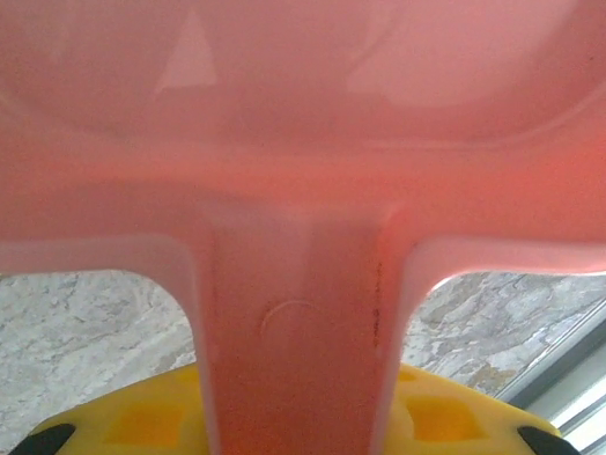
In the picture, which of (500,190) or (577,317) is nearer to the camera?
(500,190)

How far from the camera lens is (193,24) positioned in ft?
0.24

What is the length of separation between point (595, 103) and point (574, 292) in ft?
0.34

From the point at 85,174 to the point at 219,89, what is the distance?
2.6 centimetres

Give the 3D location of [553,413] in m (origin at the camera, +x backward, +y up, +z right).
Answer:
(-0.211, -0.084, 0.113)

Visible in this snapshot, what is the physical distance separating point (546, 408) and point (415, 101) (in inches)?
7.72

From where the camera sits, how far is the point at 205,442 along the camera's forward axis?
0.06 metres

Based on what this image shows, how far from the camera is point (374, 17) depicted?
73mm

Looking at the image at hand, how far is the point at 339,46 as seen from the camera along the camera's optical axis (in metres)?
0.07

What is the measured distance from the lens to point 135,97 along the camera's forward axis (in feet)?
0.25

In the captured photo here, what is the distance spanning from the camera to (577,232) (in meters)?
0.06

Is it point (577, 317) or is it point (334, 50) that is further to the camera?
point (577, 317)

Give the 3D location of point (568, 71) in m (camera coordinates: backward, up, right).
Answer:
(-0.073, 0.025, 0.043)

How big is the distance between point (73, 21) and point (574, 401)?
0.23 metres

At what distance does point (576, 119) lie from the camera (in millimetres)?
72

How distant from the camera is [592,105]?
72mm

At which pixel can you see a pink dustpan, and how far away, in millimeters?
(282, 71), 74 millimeters
